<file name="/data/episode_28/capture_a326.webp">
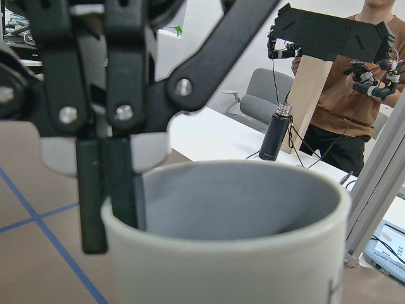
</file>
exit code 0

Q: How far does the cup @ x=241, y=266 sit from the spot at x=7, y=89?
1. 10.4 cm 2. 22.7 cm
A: 1. 10.4 cm
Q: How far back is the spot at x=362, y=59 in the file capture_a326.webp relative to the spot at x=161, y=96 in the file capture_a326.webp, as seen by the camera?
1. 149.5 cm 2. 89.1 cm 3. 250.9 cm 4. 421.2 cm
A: 2. 89.1 cm
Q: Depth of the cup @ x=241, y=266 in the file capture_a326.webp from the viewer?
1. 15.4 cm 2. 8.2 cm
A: 2. 8.2 cm
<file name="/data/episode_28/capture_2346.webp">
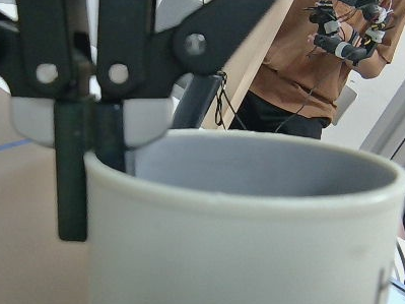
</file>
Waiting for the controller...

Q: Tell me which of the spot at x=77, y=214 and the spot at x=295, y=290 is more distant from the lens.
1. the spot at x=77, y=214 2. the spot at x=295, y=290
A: 1. the spot at x=77, y=214
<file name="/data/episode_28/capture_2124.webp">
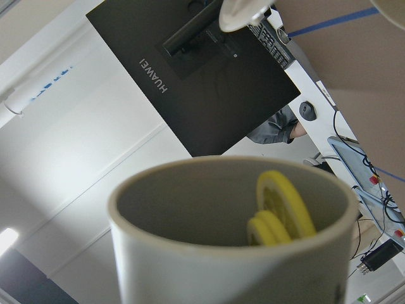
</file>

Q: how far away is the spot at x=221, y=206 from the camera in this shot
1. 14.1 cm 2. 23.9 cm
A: 1. 14.1 cm
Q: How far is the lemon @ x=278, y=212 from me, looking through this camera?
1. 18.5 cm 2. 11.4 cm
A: 2. 11.4 cm
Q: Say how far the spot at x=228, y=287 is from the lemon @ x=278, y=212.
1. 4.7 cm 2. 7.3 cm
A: 1. 4.7 cm
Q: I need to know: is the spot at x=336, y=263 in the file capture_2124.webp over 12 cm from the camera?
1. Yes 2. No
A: 2. No
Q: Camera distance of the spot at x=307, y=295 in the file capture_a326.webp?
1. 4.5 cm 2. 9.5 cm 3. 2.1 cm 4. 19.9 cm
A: 2. 9.5 cm
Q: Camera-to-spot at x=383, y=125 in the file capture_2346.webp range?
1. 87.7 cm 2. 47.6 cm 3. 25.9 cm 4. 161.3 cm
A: 2. 47.6 cm
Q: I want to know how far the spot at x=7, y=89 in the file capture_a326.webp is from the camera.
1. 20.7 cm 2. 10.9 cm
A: 2. 10.9 cm
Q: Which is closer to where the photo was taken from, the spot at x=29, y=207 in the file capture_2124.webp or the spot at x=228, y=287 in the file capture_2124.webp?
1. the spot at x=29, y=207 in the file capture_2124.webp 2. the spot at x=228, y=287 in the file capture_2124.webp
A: 2. the spot at x=228, y=287 in the file capture_2124.webp
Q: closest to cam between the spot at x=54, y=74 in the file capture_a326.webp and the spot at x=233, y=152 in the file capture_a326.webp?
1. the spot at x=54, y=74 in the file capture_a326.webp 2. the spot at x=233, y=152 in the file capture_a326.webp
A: 1. the spot at x=54, y=74 in the file capture_a326.webp
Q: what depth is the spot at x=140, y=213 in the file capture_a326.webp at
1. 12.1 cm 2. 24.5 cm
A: 1. 12.1 cm
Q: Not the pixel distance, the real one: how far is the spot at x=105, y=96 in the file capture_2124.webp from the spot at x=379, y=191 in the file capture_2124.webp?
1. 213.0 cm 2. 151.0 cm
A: 1. 213.0 cm
